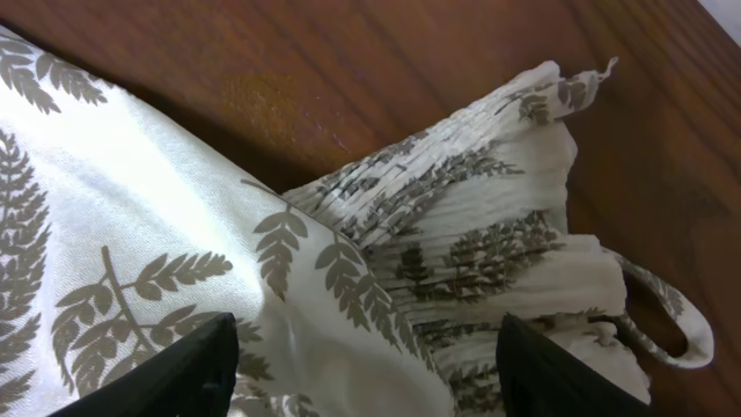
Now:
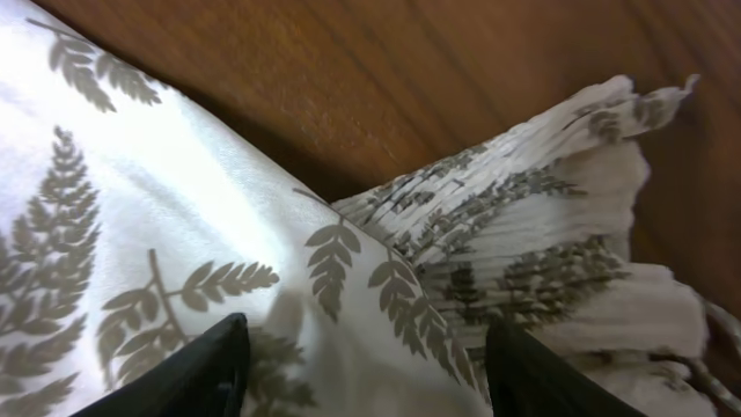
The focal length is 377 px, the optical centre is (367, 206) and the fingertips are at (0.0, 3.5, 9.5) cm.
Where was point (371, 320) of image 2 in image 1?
[317, 297]
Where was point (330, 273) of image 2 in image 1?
[277, 257]
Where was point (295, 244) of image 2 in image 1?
[244, 232]
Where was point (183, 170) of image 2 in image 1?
[132, 167]
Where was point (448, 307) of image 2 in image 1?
[400, 285]
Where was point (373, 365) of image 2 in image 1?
[319, 339]
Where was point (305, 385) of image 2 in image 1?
[259, 359]
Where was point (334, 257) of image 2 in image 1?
[281, 242]
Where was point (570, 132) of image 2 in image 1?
[502, 116]
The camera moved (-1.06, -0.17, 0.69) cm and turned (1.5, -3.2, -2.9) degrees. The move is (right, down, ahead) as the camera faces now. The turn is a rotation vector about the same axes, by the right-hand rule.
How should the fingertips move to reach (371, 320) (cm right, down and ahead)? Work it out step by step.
Same point in image 1: (317, 297)
Lens distortion: small
Corrected for the turn = (317, 297) rotated by (-1.5, 3.2, 2.9) degrees = (333, 305)
Shift in x = 333 - 371 = -38 px
Pixels from centre = 333 - 367 = -34 px
Depth = (focal length · move right - pixels from centre · move ahead) / shift = (377 · (-1.06) - (-34) · 0.69) / (-38) = (-399.62 - (-23.46)) / (-38) = -376.16 / (-38) = 9.9 cm
Right of the camera = (x - centre x) · depth / focal length = (371 - 367) · 9.9 / 377 = 0.1 cm
Down from the camera = (y - centre y) · depth / focal length = (320 - 206) · 9.9 / 377 = 3.0 cm
From the fingertips = (right, down, depth) - fingertips = (0.1, 3.0, 9.9) - (0.0, 3.5, 9.5) = (0.1, -0.5, 0.4) cm
Between the fingers? maybe
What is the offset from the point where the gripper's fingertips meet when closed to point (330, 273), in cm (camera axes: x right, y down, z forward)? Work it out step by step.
Same point in image 1: (277, 257)
Lens distortion: small
Corrected for the turn = (277, 257) rotated by (-1.5, 3.2, 2.9) degrees = (296, 262)
Shift in x = 296 - 330 = -34 px
Pixels from centre = 296 - 367 = -71 px
Depth = (focal length · move right - pixels from centre · move ahead) / shift = (377 · (-1.06) - (-71) · 0.69) / (-34) = (-399.62 - (-48.99)) / (-34) = -350.63 / (-34) = 10.3 cm
Right of the camera = (x - centre x) · depth / focal length = (330 - 367) · 10.3 / 377 = -1.0 cm
Down from the camera = (y - centre y) · depth / focal length = (273 - 206) · 10.3 / 377 = 1.8 cm
From the fingertips = (right, down, depth) - fingertips = (-1.0, 1.8, 10.3) - (0.0, 3.5, 9.5) = (-1.0, -1.7, 0.8) cm
Between the fingers? maybe
